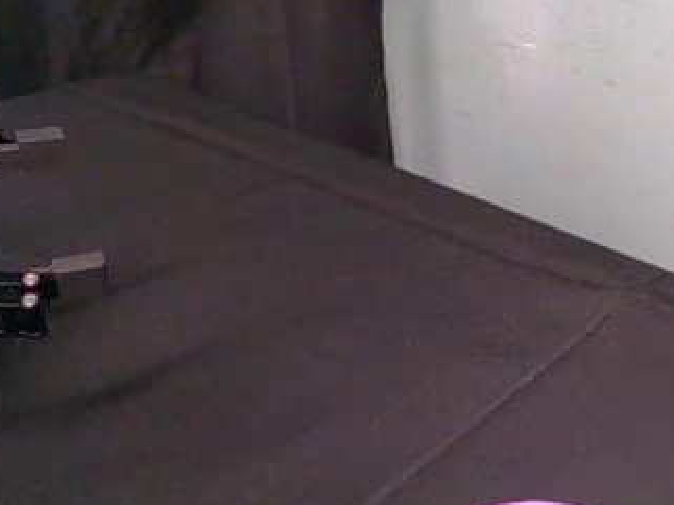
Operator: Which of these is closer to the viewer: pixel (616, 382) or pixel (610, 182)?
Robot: Pixel (616, 382)
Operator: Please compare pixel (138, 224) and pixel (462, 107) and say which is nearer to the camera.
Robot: Pixel (138, 224)
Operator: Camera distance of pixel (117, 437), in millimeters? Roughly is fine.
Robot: Approx. 378 millimeters
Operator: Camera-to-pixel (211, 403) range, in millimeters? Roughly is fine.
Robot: Approx. 391 millimeters
